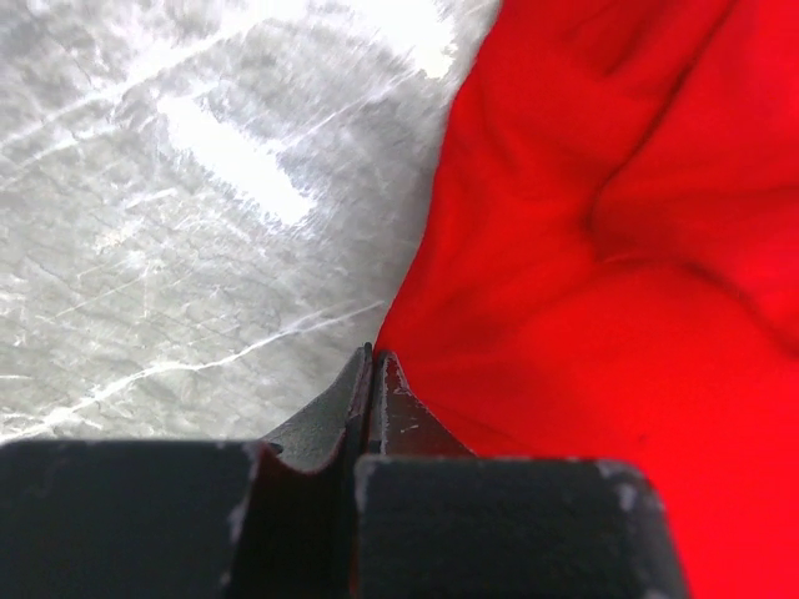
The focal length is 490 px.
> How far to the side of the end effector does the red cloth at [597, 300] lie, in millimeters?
85 mm right.
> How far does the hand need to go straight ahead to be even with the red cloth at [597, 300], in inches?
About 1.7 in.
